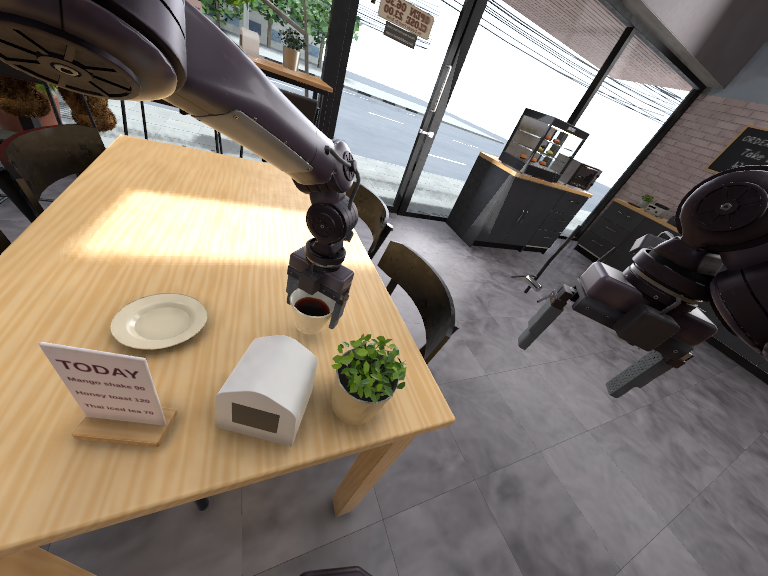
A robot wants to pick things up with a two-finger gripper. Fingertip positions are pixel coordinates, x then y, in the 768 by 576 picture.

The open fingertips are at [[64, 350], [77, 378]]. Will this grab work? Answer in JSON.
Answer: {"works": false, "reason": "slips"}

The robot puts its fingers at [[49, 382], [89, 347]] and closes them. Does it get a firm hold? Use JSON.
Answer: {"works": true}

